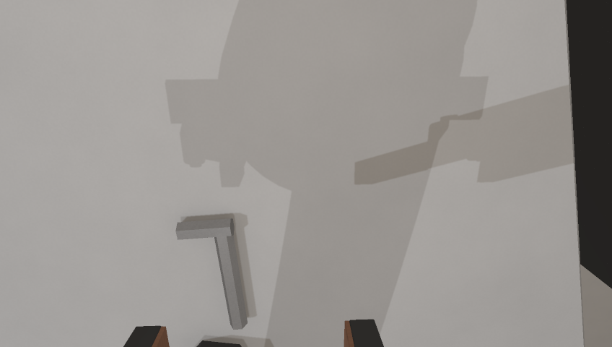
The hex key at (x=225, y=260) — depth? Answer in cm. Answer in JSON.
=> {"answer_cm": 14.7}
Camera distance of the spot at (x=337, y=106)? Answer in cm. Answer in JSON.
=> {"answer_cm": 13.3}
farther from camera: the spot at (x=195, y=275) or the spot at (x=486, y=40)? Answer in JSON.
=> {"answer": "spot at (x=195, y=275)"}
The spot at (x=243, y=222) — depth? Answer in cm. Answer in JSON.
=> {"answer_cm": 14.9}
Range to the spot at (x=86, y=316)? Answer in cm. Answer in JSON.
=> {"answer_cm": 16.4}
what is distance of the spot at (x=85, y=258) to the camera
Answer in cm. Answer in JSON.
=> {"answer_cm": 15.3}
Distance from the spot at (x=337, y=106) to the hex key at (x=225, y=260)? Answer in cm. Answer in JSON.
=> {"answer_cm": 7.8}
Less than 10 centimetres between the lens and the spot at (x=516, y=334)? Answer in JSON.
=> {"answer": false}
